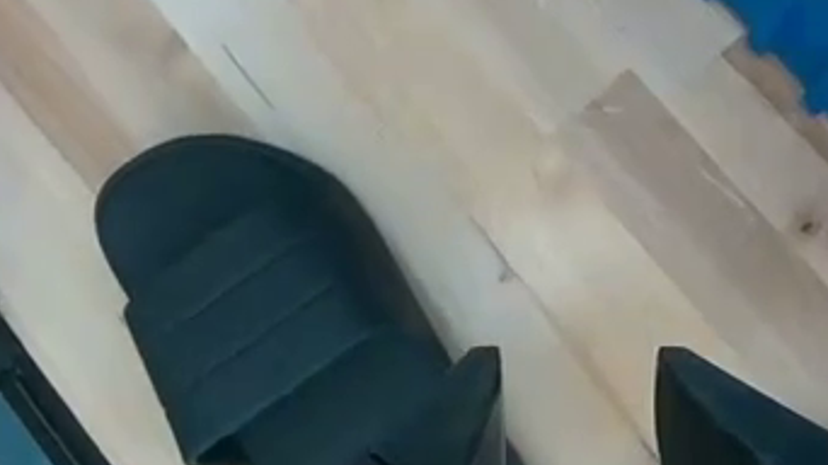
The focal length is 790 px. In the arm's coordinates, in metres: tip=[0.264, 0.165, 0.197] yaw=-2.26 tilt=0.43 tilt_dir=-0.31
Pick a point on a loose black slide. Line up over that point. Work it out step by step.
Loose black slide: pixel (248, 337)
Where the gripper would land: (637, 312)
Error right in the picture ≈ -0.128 m
Error up in the picture ≈ -0.007 m
Picture right, in the arm's axes = (cos(yaw), sin(yaw)) = (cos(-2.26), sin(-2.26)) = (-0.636, -0.772)
Picture up, in the arm's axes = (-sin(yaw), cos(yaw)) = (0.772, -0.636)
Move = error right × picture right + error up × picture up = -0.128 × (-0.636, -0.772) + (-0.007) × (0.772, -0.636) = (0.076, 0.103) m
Goal = tip + move = (0.264, 0.165) + (0.076, 0.103) = (0.340, 0.268) m
Length of the move = √(0.076² + 0.103²) = 0.128 m
Lined up to begin with (within 0.02 m)? 0.128 ≥ 0.02, so no
